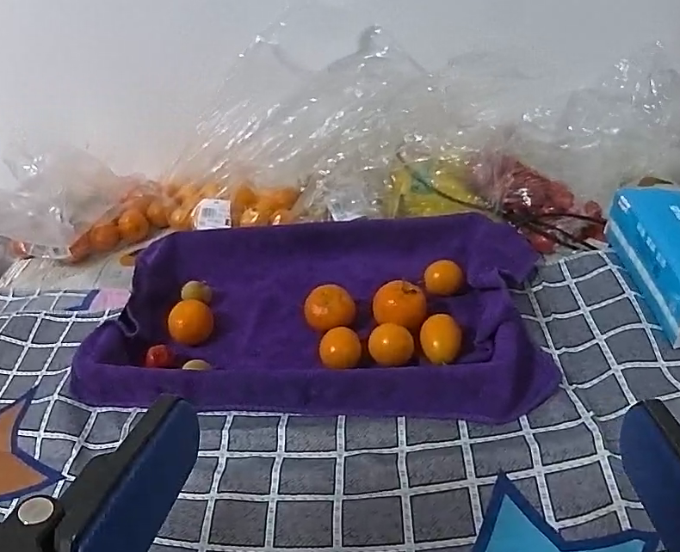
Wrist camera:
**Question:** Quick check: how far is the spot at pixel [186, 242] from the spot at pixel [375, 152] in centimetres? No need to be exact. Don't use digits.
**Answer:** Twenty-two centimetres.

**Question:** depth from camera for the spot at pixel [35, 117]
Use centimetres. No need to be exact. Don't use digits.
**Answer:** Sixty-five centimetres.

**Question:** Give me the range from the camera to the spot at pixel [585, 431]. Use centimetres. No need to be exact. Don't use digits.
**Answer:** Thirty-one centimetres.

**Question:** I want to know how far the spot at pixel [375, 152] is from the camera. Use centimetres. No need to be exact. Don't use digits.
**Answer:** Fifty-five centimetres.

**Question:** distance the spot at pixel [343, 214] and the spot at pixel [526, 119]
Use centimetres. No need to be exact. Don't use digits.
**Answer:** Twenty-three centimetres.

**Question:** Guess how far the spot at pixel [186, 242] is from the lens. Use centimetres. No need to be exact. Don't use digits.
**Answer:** Fifty-five centimetres.

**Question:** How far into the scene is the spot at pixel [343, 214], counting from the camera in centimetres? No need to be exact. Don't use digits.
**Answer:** Fifty-five centimetres.

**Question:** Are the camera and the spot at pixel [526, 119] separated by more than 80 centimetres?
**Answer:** No.

